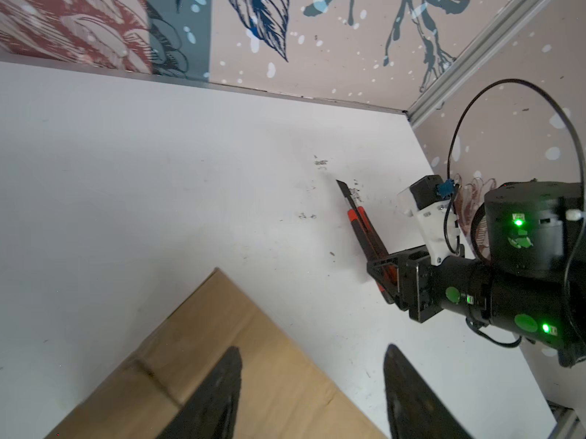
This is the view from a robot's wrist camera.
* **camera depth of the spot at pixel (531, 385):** 18 inches
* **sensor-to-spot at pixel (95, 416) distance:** 5 inches
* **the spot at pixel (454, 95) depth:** 24 inches
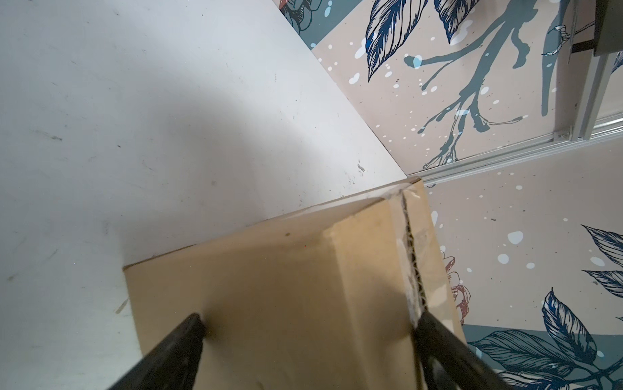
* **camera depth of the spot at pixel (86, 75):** 6 inches
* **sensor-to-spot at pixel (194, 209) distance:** 8 inches
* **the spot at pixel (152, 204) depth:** 7 inches
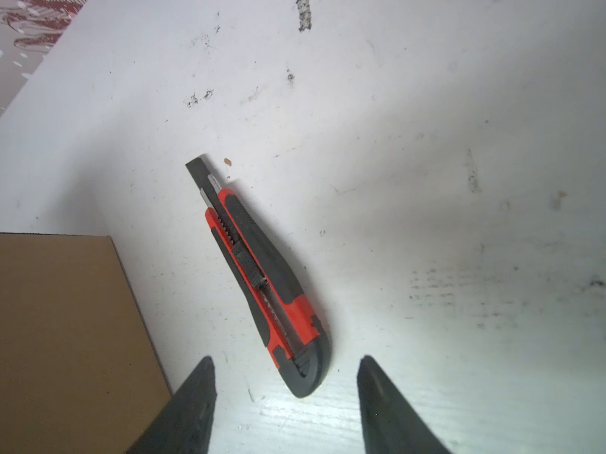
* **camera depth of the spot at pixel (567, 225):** 5 inches
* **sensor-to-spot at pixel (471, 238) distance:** 5 inches
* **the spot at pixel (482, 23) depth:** 5 inches
